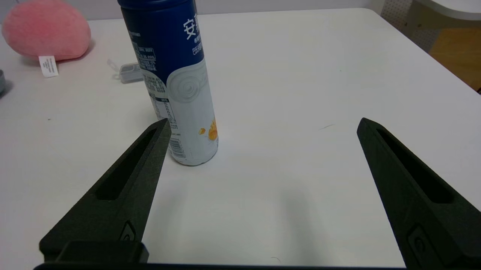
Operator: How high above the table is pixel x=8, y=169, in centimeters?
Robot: 0.0 cm
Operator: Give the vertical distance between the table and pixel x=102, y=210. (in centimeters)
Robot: 11.9 cm
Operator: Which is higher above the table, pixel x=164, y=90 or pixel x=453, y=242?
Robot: Pixel x=453, y=242
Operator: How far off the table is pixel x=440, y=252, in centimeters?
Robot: 11.1 cm
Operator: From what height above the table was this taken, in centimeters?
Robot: 17.9 cm
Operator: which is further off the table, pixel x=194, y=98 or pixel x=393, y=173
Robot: Pixel x=393, y=173
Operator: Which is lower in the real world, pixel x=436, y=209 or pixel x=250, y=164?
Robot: Pixel x=250, y=164
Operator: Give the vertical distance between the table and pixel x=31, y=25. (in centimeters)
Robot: 6.2 cm
